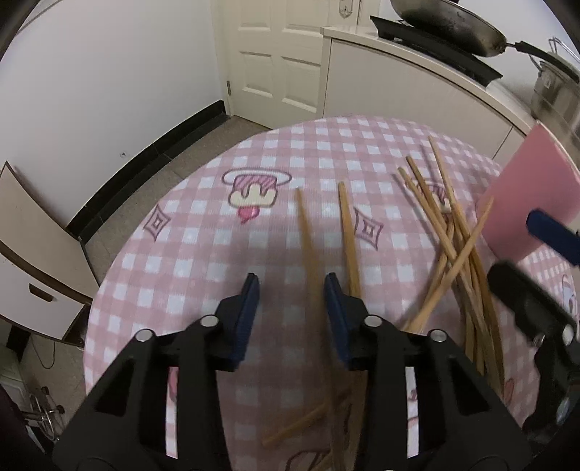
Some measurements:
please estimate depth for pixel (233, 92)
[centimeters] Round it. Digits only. 129
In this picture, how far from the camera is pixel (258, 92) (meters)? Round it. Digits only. 1.18
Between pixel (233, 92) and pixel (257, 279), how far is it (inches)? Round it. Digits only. 60
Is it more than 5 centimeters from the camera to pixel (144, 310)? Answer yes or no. yes
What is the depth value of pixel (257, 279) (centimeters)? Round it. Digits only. 12
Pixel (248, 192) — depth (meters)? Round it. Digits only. 0.16
